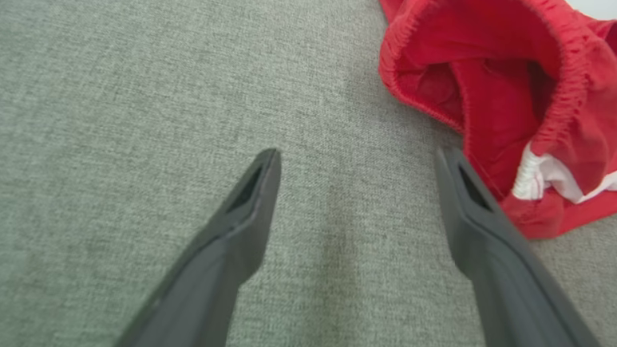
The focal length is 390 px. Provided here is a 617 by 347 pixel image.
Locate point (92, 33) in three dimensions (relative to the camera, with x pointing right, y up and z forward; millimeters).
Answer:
(-84, 55, 154)

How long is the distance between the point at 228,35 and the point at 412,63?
0.085m

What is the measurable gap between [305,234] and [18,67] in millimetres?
114

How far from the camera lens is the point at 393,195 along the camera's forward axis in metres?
0.158

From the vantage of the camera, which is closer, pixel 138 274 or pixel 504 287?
pixel 504 287

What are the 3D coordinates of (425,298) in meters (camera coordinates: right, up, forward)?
(0.043, -0.046, 0.139)

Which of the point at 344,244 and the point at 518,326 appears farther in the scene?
the point at 344,244

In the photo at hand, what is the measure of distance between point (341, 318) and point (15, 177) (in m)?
0.107

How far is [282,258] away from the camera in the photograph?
131 millimetres

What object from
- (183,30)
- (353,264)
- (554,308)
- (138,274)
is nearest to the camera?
(554,308)

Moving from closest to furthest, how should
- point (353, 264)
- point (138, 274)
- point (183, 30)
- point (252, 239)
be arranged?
1. point (252, 239)
2. point (138, 274)
3. point (353, 264)
4. point (183, 30)

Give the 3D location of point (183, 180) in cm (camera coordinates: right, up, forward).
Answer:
(-4.1, -0.2, 13.5)

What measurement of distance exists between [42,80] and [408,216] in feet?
0.465

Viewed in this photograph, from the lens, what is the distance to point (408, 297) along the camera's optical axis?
0.450 ft

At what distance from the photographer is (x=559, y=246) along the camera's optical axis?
0.569 feet

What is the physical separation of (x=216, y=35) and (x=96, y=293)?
11.6cm

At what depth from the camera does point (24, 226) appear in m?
0.114

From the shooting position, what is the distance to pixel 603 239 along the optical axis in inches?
7.32

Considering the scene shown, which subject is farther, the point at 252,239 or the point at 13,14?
the point at 13,14

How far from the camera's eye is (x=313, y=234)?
0.139 m

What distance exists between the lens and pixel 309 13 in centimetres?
21.1

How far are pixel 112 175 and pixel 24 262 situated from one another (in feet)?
0.108

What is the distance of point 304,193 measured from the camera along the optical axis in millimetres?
146
